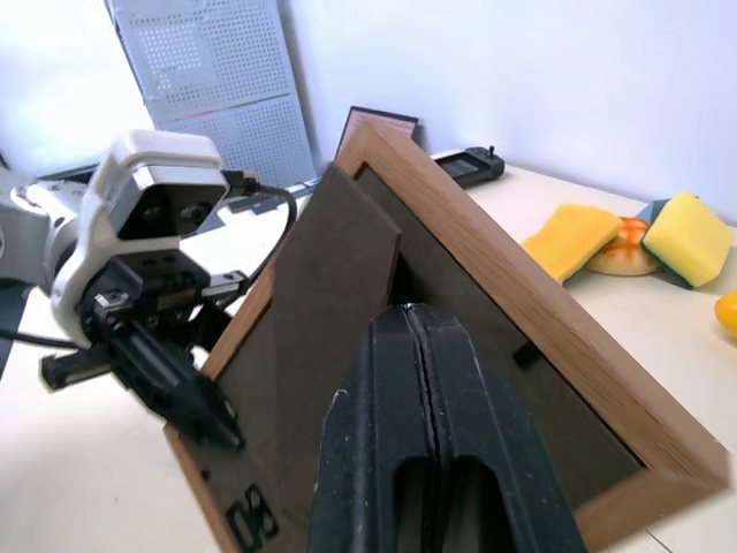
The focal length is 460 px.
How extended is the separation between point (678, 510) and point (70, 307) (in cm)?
23.2

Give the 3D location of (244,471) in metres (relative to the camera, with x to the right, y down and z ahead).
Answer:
(-0.046, 0.076, 0.177)

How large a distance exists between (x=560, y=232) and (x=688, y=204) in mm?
115

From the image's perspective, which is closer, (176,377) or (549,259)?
(176,377)

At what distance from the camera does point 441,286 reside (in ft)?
0.362

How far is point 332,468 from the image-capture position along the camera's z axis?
60mm

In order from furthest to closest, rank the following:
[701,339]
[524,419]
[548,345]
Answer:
[701,339], [548,345], [524,419]

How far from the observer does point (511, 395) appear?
6.8 cm

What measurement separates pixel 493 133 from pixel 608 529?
2.473 ft

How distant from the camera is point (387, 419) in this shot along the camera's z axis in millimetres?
62

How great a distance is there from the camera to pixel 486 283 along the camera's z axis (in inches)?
4.08

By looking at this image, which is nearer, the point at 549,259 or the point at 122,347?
the point at 122,347

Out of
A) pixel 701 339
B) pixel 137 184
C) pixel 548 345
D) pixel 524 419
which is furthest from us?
pixel 701 339

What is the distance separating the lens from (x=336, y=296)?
0.404 ft

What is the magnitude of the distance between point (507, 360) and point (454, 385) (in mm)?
40

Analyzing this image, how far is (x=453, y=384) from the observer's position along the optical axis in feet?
0.220

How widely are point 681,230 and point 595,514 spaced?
1.268 ft

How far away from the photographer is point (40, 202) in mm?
240

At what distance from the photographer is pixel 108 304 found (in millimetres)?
197

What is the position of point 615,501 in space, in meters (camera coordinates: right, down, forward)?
(0.051, 0.045, 0.090)

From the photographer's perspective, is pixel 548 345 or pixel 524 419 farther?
pixel 548 345

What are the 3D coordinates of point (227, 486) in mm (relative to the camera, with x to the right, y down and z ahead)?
(-55, 86, 185)
